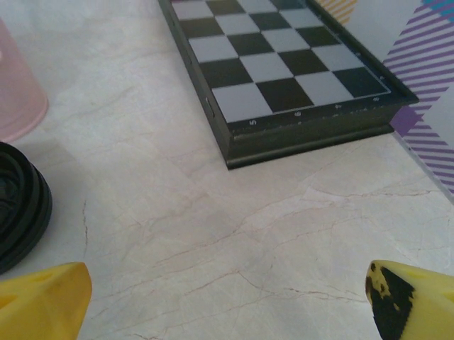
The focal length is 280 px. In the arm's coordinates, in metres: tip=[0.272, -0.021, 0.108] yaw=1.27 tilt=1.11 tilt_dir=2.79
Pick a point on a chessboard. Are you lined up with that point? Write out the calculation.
Chessboard: at (277, 64)
Where the gripper would land if lowered vertically: (213, 323)
Error right in the image ≈ 0.055 m
Error up in the image ≈ 0.215 m
Image right, in the arm's axes = (cos(yaw), sin(yaw)) = (cos(1.27), sin(1.27)) = (0.296, 0.955)
Image up, in the arm's axes = (-sin(yaw), cos(yaw)) = (-0.955, 0.296)
Move = error right · image right + error up · image up = 0.055 · (0.296, 0.955) + 0.215 · (-0.955, 0.296) = (-0.189, 0.116) m
New position = tip + move = (0.272, -0.021) + (-0.189, 0.116) = (0.083, 0.095) m
Distance to move = √((-0.189)² + 0.116²) = 0.222 m
Lined up (within 0.02 m)? 0.222 ≥ 0.02, so no
